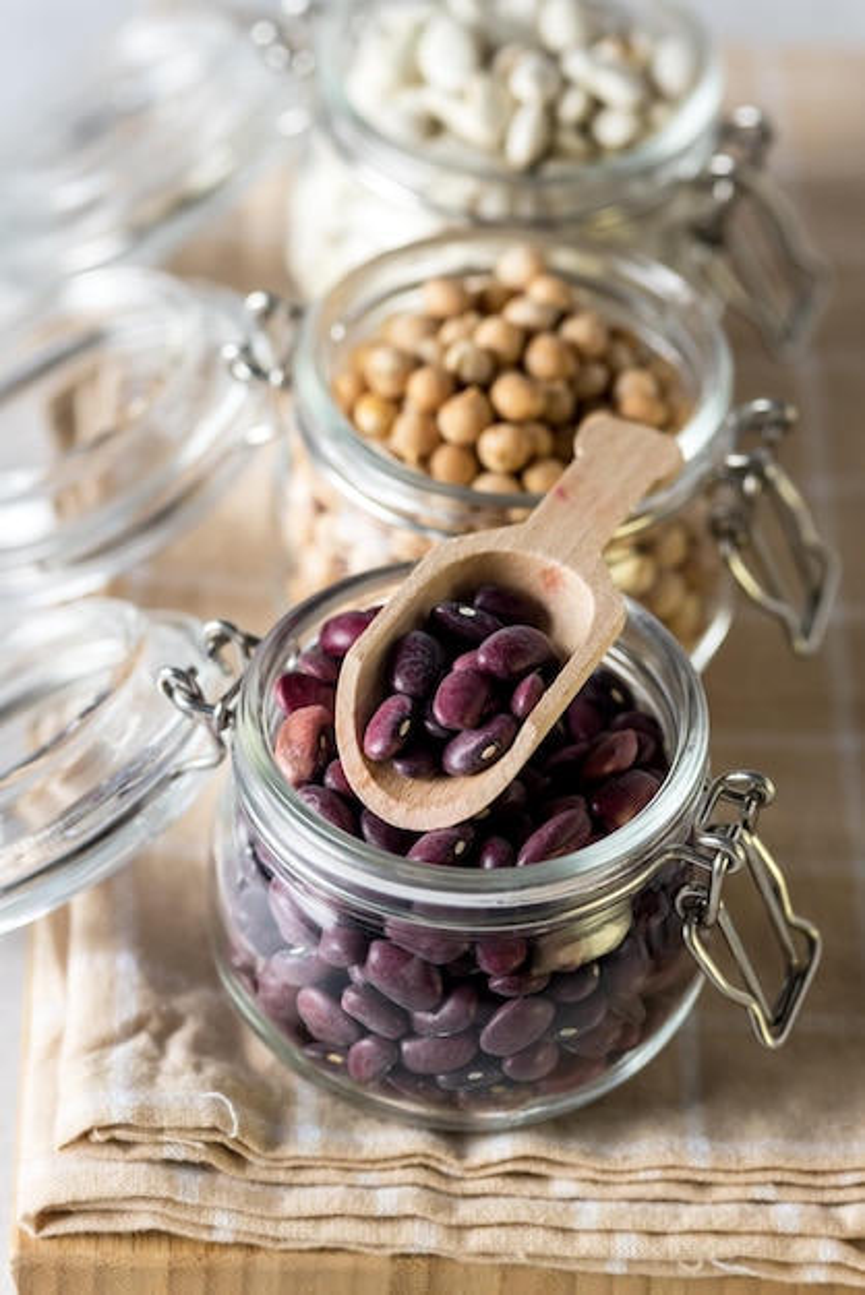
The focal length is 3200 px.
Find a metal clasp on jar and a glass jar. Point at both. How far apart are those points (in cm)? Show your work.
Metal clasp on jar: at (714, 915), depth: about 53.7 cm
Glass jar: at (663, 528), depth: about 60.5 cm
Difference in the image plane: about 6.8 cm
Depth difference = 60.5 - 53.7 = 6.8 cm
Straight-line distance = sqrt(difference in the image plane^2 + depth difference^2) = sqrt(6.8^2 + 6.8^2) = 9.6 cm
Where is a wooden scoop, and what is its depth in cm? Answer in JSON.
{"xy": [526, 571], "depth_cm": 55.3}
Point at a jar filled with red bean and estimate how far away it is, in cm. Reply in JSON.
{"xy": [499, 890], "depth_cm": 51.3}
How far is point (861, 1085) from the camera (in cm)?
57.1
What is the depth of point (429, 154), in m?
0.66
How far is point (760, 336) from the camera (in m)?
0.73
